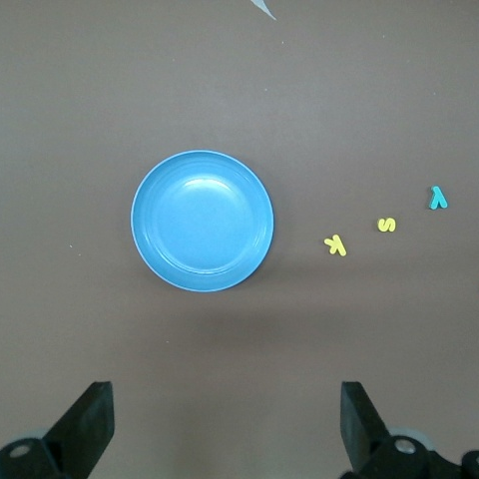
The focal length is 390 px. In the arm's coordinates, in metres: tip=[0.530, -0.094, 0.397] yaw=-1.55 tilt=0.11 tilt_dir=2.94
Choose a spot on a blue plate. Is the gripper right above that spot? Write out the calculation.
Blue plate: at (202, 207)
Spot straight below the gripper: (251, 234)
Gap right in the image ≈ -0.070 m
Gap up in the image ≈ 0.040 m
Image right, in the arm's axes = (cos(yaw), sin(yaw)) = (cos(-1.55), sin(-1.55)) = (0.021, -1.000)
Image up, in the arm's axes = (-sin(yaw), cos(yaw)) = (1.000, 0.021)
Move = gap right · image right + gap up · image up = -0.070 · (0.021, -1.000) + 0.040 · (1.000, 0.021) = (0.039, 0.071) m
Target = tip + move = (0.530, -0.094) + (0.039, 0.071) = (0.569, -0.023) m
Length of the move = √(0.039² + 0.071²) = 0.081 m
Lined up (within 0.02 m)? 0.081 ≥ 0.02, so no
